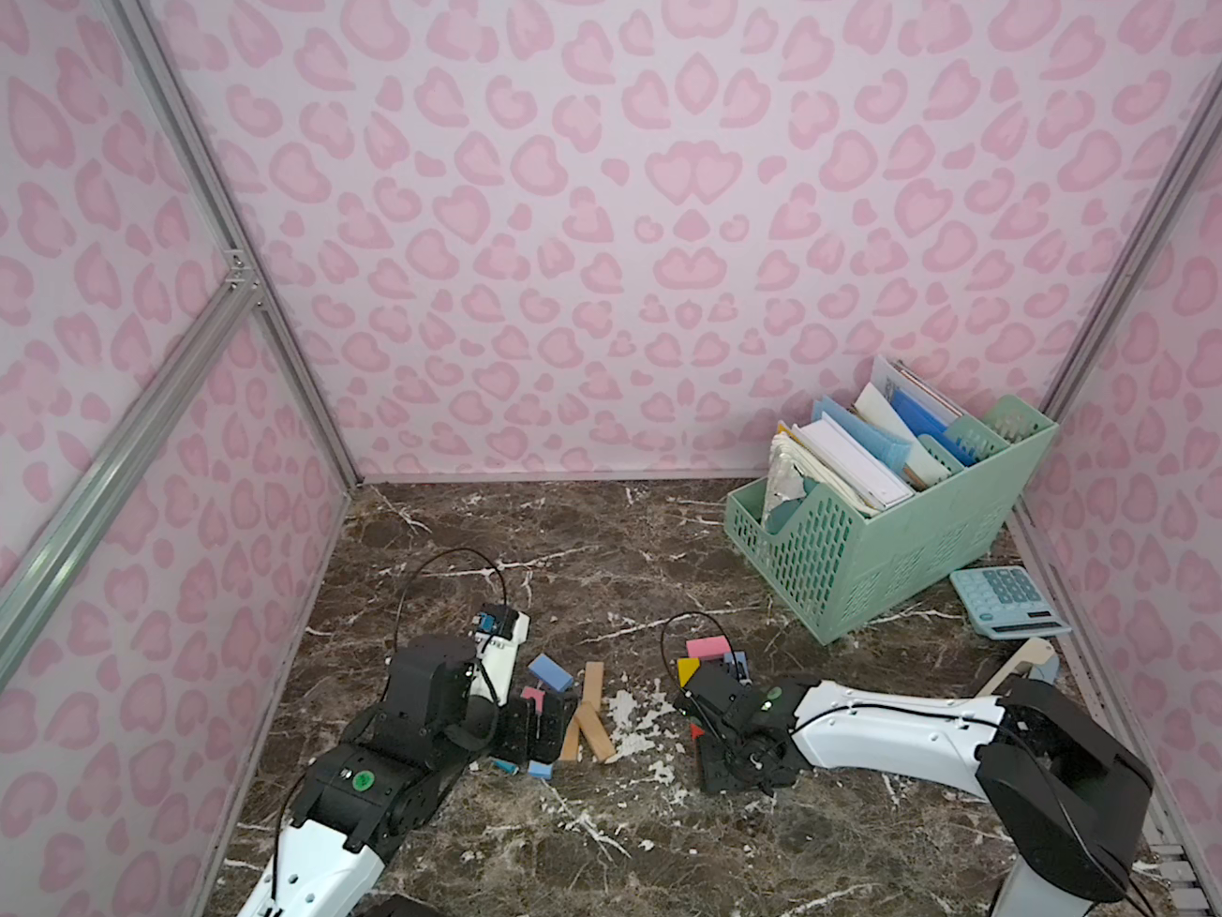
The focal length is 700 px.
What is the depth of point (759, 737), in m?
0.649
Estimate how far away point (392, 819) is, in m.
0.509
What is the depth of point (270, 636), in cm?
105.0
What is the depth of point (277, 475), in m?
1.067
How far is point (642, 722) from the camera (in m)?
0.945
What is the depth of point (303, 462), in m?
1.141
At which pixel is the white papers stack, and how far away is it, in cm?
(805, 451), 89.7 cm
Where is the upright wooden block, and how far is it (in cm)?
(594, 668), 98.6 cm
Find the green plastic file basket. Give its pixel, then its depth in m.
(841, 569), 0.896 m
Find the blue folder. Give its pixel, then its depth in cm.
(920, 418), 99.5 cm
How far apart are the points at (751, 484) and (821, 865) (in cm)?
54.6
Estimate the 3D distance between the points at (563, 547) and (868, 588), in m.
0.480
